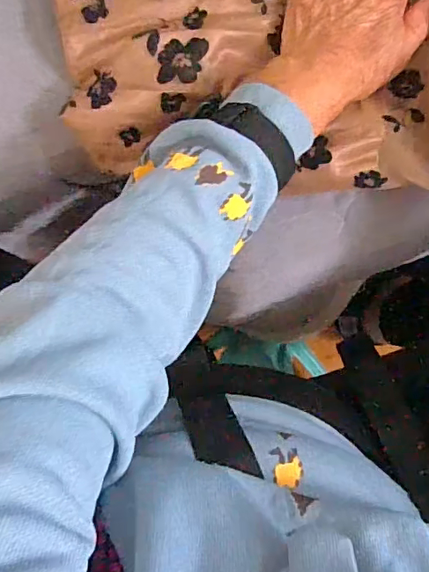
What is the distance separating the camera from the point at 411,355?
423 mm

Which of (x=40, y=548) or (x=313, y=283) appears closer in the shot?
(x=40, y=548)

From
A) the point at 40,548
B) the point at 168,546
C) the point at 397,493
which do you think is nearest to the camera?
the point at 40,548

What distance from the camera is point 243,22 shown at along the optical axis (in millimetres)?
367

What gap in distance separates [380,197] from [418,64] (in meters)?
0.100

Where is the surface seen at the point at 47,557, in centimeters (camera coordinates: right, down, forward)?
(-5.4, 8.9, 18.1)

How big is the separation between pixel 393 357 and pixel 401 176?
0.159 metres

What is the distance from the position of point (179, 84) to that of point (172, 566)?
12.12 inches

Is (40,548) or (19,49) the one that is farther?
(19,49)

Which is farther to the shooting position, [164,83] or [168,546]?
[164,83]

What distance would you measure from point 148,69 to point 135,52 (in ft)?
0.054

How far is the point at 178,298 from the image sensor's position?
28.8cm

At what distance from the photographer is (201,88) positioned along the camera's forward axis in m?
0.378

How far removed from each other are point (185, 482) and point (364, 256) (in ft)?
0.791

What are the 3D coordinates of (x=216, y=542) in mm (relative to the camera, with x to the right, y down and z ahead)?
(2, 106, 222)

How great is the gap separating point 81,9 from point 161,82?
0.263ft

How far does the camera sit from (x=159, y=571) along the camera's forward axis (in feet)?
0.640

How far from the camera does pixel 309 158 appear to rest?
35.9 cm

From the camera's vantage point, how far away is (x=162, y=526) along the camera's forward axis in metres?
0.214

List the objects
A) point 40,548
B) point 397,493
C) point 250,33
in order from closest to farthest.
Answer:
point 40,548 → point 397,493 → point 250,33

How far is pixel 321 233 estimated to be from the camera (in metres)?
0.403

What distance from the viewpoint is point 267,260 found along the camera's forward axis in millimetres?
409

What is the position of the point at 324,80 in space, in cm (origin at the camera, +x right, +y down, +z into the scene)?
(7.3, -13.5, 32.5)
